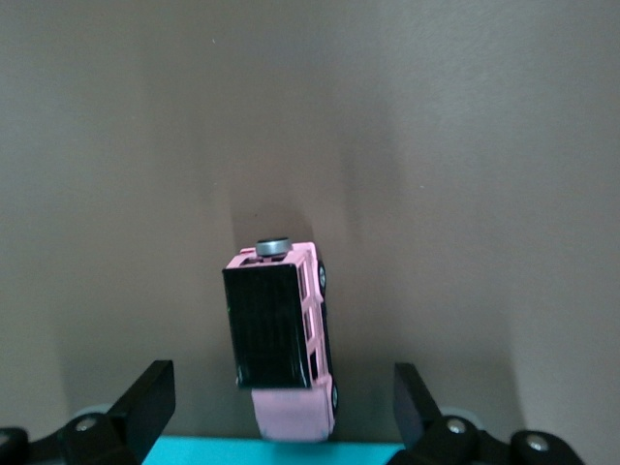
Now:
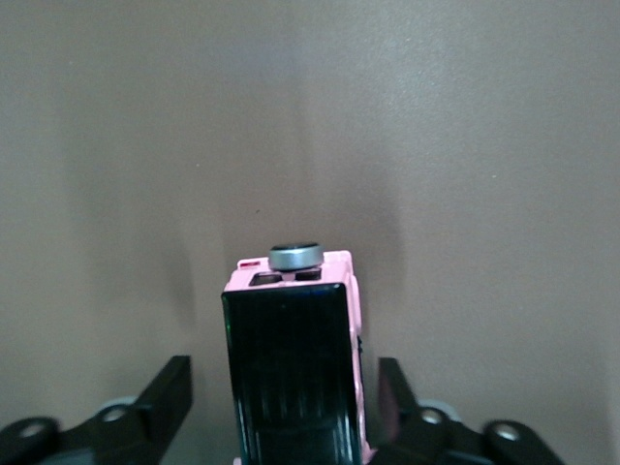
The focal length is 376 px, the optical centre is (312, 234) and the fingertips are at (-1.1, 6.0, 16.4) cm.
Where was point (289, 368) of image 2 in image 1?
[262, 316]
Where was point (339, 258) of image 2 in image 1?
[304, 247]
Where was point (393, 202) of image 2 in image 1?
[352, 208]
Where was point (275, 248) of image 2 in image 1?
[259, 241]
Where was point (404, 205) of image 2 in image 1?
[358, 210]
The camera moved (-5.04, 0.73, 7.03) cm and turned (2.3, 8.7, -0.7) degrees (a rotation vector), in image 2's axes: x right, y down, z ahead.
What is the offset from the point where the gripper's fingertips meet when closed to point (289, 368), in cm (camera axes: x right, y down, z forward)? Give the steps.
Match in image 1: (262, 316)
Lens distortion: small
Without the rotation = (262, 316) rotated by (-2.3, -8.7, 0.7) degrees = (200, 334)
Parallax in x = 200 - 289 = -89 px
Pixels from centre = 200 - 312 = -112 px
Depth = (focal length · move right - pixels from centre · move ahead) / parallax = (376 · (-5.04) - (-112) · 7.03) / (-89) = (-1895.04 - (-787.36)) / (-89) = -1107.68 / (-89) = 12.4 cm
Right of the camera = (x - centre x) · depth / focal length = (289 - 312) · 12.4 / 376 = -0.8 cm
Down from the camera = (y - centre y) · depth / focal length = (368 - 234) · 12.4 / 376 = 4.4 cm
From the fingertips = (right, down, depth) - fingertips = (-0.8, 4.4, 12.4) - (-1.1, 6.0, 16.4) = (0.3, -1.6, -4.0) cm
Would closing now pinch that exact spot? no
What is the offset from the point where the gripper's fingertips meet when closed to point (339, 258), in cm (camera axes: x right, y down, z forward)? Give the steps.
Match in image 1: (304, 247)
Lens distortion: small
Without the rotation = (304, 247) rotated by (-2.3, -8.7, 0.7) degrees = (246, 262)
Parallax in x = 246 - 339 = -93 px
Pixels from centre = 246 - 312 = -66 px
Depth = (focal length · move right - pixels from centre · move ahead) / parallax = (376 · (-5.04) - (-66) · 7.03) / (-93) = (-1895.04 - (-463.98)) / (-93) = -1431.06 / (-93) = 15.4 cm
Right of the camera = (x - centre x) · depth / focal length = (339 - 312) · 15.4 / 376 = 1.1 cm
Down from the camera = (y - centre y) · depth / focal length = (258 - 234) · 15.4 / 376 = 1.0 cm
From the fingertips = (right, down, depth) - fingertips = (1.1, 1.0, 15.4) - (-1.1, 6.0, 16.4) = (2.2, -5.0, -1.0) cm
Would closing now pinch that exact spot? no
